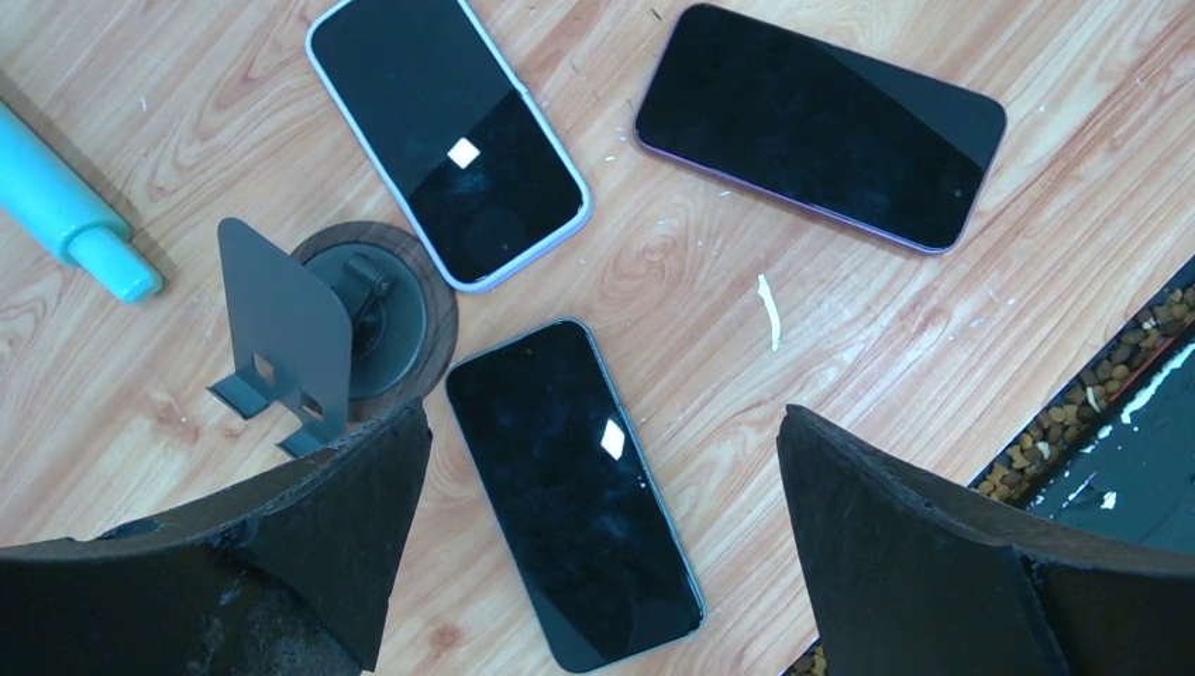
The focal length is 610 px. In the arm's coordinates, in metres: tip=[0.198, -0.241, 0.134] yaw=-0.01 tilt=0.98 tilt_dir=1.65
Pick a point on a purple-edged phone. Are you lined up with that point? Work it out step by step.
Purple-edged phone: at (819, 126)
Going straight down, the gripper lands at: (640, 406)
Error right in the picture: about 0.077 m
Error up in the picture: about 0.120 m
Picture right, in the arm's axes = (cos(yaw), sin(yaw)) = (cos(-0.01), sin(-0.01)) = (1.000, -0.010)
Picture up, in the arm's axes = (-sin(yaw), cos(yaw)) = (0.010, 1.000)
Move = error right * picture right + error up * picture up = 0.077 * (1.000, -0.010) + 0.120 * (0.010, 1.000) = (0.078, 0.119) m
Target = tip + move = (0.198, -0.241) + (0.078, 0.119) = (0.276, -0.122) m
Length of the move = sqrt(0.078^2 + 0.119^2) = 0.142 m
Lined up (within 0.02 m)? 0.142 >= 0.02, so no
